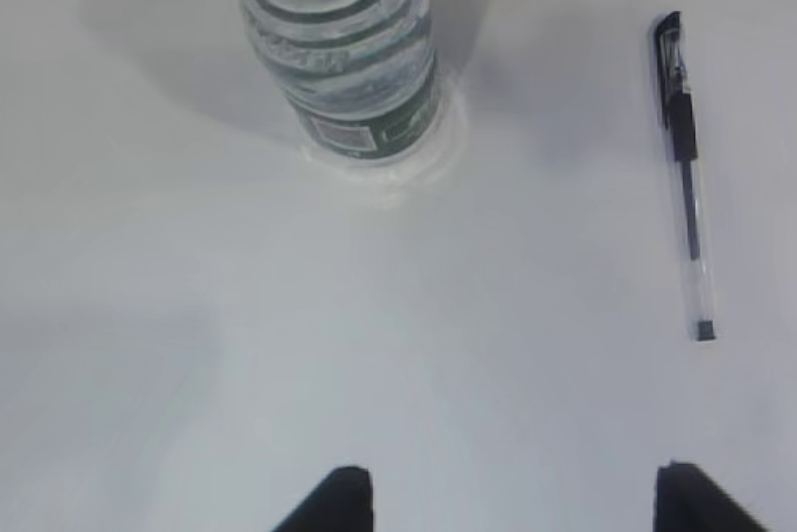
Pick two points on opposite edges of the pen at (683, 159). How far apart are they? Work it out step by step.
Real size: about 14.7 cm
Opposite edges: (665, 18), (707, 340)
Size in pixels = sqrt((707 - 665)^2 + (340 - 18)^2) = 325 px
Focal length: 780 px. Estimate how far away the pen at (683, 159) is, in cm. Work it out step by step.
Distance from the camera = focal length * real size / size in pixels = 780 * 14.7 / 325 = 35.3 cm
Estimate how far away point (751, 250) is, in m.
0.36
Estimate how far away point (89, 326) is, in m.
0.33
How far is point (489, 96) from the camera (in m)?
0.35
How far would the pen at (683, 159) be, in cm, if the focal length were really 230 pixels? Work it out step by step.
Distance from the camera = focal length * real size / size in pixels = 230 * 14.7 / 325 = 10.4 cm
